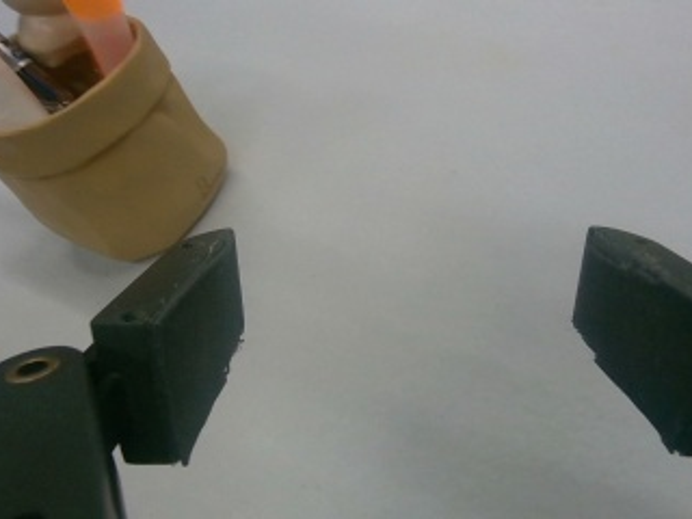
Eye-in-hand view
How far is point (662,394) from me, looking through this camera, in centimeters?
7.5
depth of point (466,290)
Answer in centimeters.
18.1
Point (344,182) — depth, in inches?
8.9
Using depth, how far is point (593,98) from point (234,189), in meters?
0.188
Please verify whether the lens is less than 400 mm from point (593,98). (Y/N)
Y.
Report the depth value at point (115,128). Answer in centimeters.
17.1
